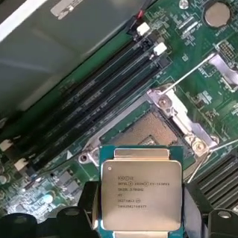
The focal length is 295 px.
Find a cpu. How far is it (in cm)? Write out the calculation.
Pixel: (139, 197)
Endpoints: (101, 194), (182, 194)
Apparent size = 182 - 101 = 81 px
Real size ~ 3.9 cm
Distance from the camera = focal length * real size / apparent size = 295 * 3.9 / 81 = 14.2 cm
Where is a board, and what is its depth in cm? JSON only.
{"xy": [194, 29], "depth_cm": 24.4}
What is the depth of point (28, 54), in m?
0.162
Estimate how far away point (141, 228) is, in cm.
13.8
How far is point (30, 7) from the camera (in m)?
0.100
